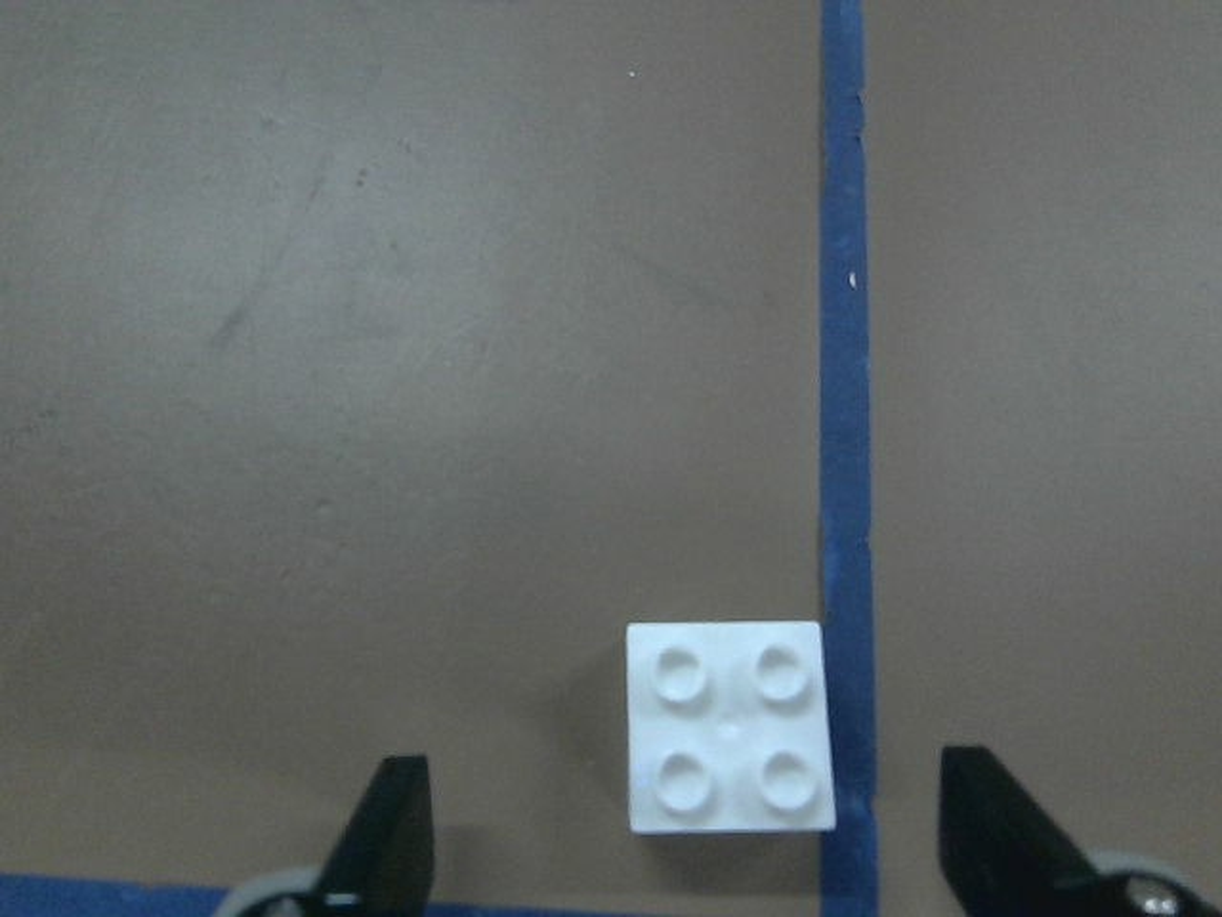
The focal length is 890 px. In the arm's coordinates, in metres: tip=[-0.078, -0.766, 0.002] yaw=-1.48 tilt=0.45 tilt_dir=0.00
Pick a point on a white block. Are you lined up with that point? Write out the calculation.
White block: at (728, 698)
Where the gripper would land: (680, 778)
Error right in the image ≈ 0.005 m
Error up in the image ≈ 0.013 m
Image right, in the arm's axes = (cos(yaw), sin(yaw)) = (cos(-1.48), sin(-1.48)) = (0.091, -0.996)
Image up, in the arm's axes = (-sin(yaw), cos(yaw)) = (0.996, 0.091)
Move = error right × image right + error up × image up = 0.005 × (0.091, -0.996) + 0.013 × (0.996, 0.091) = (0.013, -0.004) m
Target = tip + move = (-0.078, -0.766) + (0.013, -0.004) = (-0.065, -0.770) m
Length of the move = √(0.013² + (-0.004)²) = 0.014 m
Lined up (within 0.02 m)? 0.014 < 0.02, so yes
